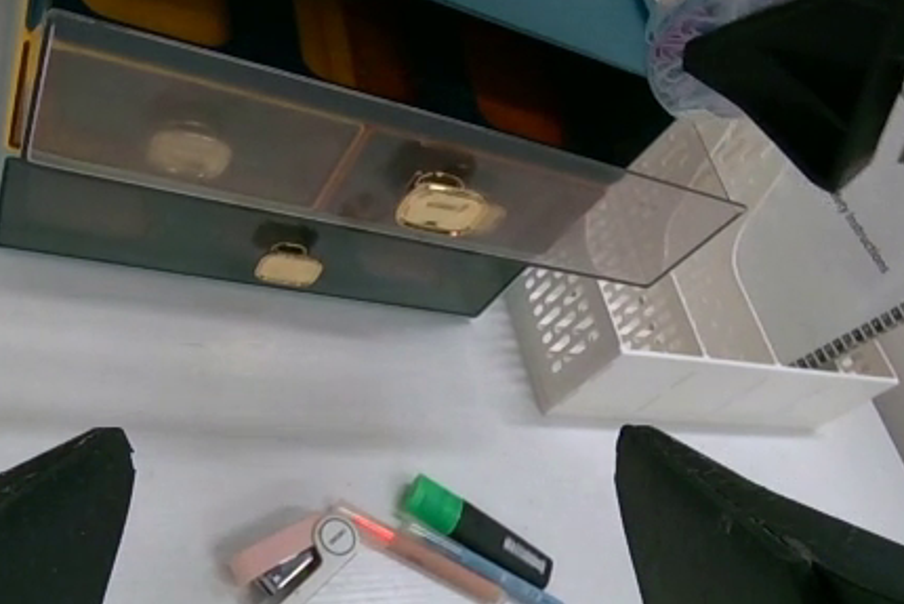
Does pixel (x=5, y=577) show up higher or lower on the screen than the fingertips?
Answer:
Lower.
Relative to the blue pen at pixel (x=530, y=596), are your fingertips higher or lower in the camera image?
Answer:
Higher.
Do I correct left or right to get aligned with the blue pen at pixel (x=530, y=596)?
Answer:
Right.
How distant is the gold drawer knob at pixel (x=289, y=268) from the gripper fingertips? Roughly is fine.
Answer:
Roughly 357 millimeters.
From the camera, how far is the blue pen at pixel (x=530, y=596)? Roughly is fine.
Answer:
Roughly 502 millimeters.
